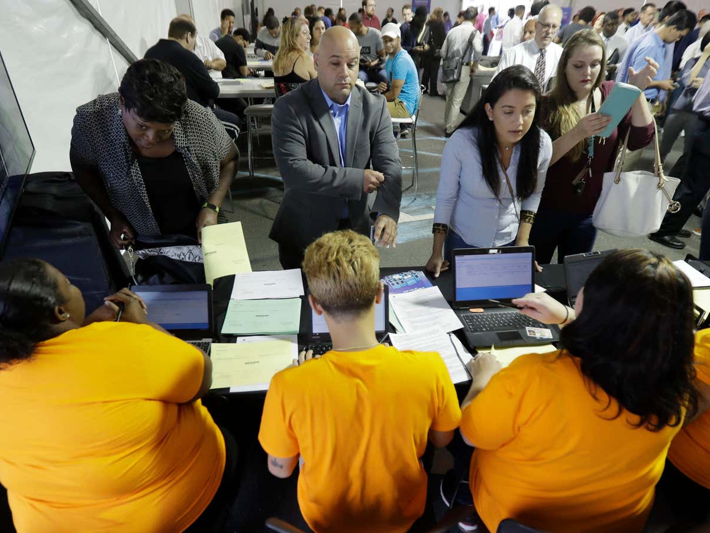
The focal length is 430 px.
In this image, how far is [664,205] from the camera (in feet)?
6.48

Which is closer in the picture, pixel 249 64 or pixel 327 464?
pixel 327 464

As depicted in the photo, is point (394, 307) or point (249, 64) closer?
point (394, 307)

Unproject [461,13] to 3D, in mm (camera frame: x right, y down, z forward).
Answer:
(2034, -4828, 8195)

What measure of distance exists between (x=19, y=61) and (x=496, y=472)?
125 inches

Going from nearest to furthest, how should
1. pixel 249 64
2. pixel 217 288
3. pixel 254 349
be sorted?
pixel 254 349
pixel 217 288
pixel 249 64

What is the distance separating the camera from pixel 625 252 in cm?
89

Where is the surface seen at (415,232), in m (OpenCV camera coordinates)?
(0.53, -0.30, 3.72)

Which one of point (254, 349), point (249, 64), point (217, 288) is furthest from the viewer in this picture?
point (249, 64)

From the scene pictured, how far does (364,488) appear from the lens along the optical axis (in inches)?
40.2

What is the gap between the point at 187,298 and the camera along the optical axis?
1.55m

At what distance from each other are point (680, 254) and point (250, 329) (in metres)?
3.50

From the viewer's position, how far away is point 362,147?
199 centimetres

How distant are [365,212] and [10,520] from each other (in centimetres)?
187

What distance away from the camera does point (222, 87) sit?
496 cm

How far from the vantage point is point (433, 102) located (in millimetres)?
8144

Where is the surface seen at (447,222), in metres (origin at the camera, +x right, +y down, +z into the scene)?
(0.41, -0.19, 1.91)

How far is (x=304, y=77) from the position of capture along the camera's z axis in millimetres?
4092

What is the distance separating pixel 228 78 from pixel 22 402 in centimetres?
582

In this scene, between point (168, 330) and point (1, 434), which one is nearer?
point (1, 434)

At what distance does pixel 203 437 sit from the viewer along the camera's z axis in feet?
4.17

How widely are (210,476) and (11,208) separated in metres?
1.24

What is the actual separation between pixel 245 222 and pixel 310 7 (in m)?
5.75
